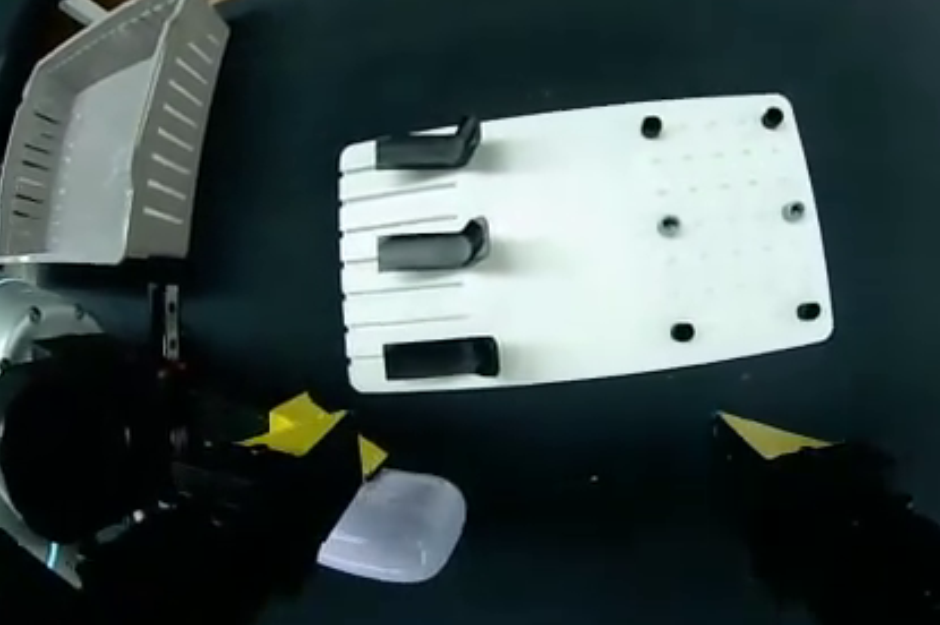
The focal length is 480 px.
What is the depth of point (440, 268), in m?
0.26
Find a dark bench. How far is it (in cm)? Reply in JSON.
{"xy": [707, 16], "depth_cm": 29.5}
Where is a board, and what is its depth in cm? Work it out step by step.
Location: (596, 243)
Edge pixels: (564, 112), (594, 375)
Size in pixels = sqrt((594 - 564)^2 + (375 - 112)^2) = 265 px
Actual size: about 15.8 cm
Depth = focal length * actual size / size in pixels = 480 * 15.8 / 265 = 28.6 cm
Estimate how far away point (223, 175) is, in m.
0.32
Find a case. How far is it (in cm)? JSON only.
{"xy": [395, 526], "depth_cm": 11.6}
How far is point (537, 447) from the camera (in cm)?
26.6
